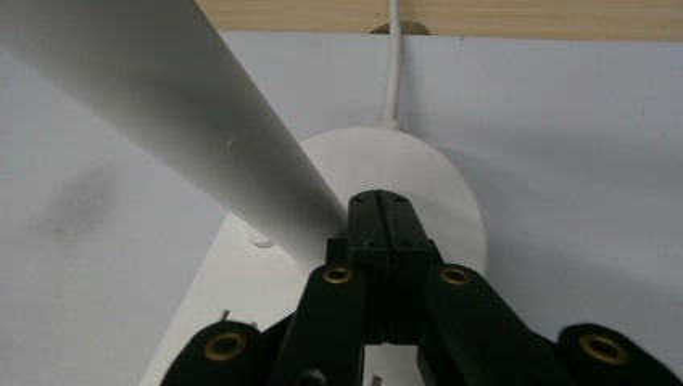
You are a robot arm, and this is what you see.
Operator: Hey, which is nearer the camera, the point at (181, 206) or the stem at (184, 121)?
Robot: stem at (184, 121)
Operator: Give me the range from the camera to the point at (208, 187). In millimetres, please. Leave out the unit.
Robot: 68
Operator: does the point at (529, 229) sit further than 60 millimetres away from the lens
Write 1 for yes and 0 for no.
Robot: 1
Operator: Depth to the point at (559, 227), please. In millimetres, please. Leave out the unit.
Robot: 129
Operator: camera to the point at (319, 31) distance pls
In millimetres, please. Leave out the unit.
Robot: 260
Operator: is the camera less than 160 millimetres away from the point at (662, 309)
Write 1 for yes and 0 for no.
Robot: 1
